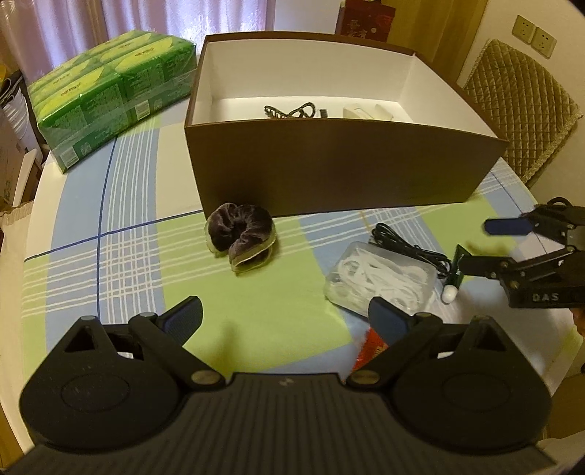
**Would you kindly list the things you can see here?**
There is an open brown box, a green carton pack, a dark scrunchie, a white rounded object, a red item, some black items, a wicker chair and robot grippers.

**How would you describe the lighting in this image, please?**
Bright and fairly even

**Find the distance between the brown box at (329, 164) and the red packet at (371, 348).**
152 mm

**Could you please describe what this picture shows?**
A black robot gripper reaches over a table with a striped cloth, where an open box and several small items are laid out, while another robot arm reaches in from the right.

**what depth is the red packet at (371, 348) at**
198 mm

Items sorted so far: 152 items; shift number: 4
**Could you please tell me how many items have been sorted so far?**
152 items

